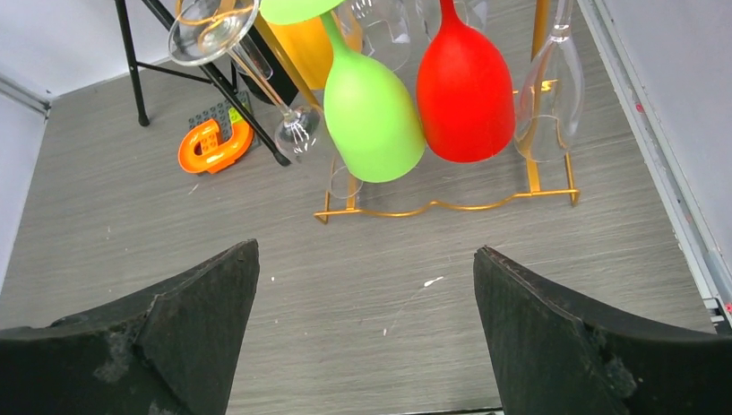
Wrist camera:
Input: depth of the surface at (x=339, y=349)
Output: Its depth is about 50.8 centimetres.
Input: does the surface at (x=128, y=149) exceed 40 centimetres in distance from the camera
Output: yes
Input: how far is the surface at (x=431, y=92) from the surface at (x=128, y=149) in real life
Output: Around 70.5 centimetres.
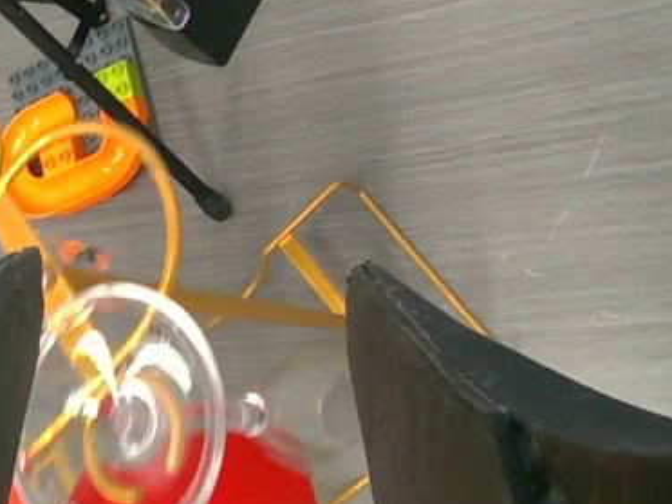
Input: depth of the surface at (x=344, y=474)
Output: Its depth is about 54.0 centimetres.
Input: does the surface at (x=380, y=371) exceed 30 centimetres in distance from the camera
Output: no
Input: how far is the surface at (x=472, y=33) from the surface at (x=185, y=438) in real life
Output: Around 40.7 centimetres.
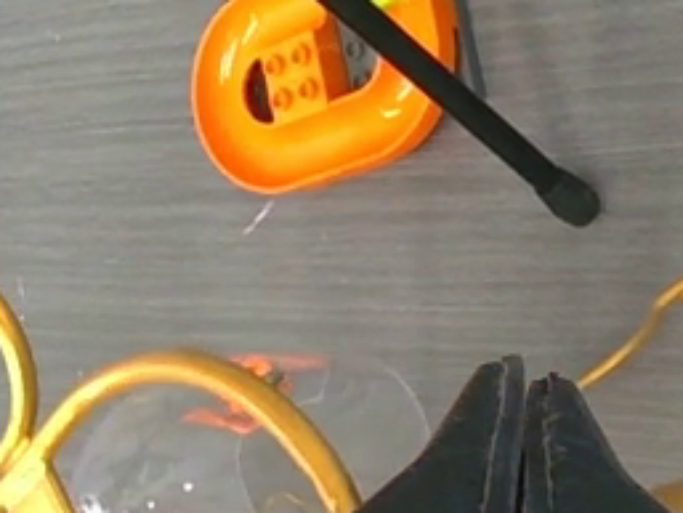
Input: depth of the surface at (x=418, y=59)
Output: Its depth is about 42.2 centimetres.
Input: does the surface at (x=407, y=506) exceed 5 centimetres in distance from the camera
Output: yes
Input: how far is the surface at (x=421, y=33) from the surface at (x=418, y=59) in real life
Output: Around 7.3 centimetres.
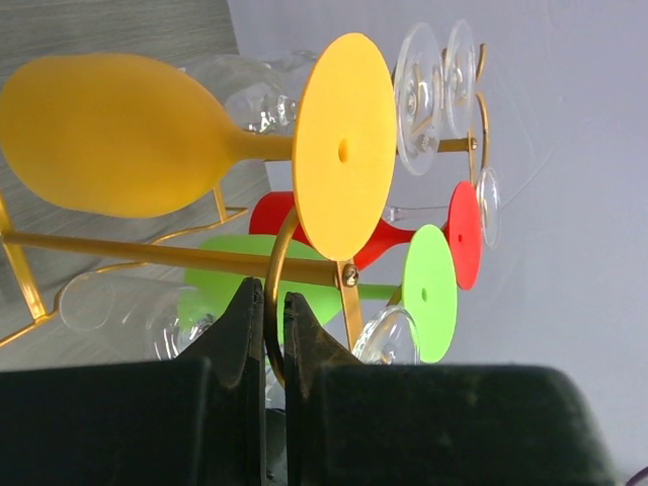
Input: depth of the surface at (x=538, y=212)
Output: Its depth is about 57.9 centimetres.
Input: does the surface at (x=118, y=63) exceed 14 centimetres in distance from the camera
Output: yes
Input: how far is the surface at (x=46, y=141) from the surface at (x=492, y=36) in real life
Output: Around 48.7 centimetres.
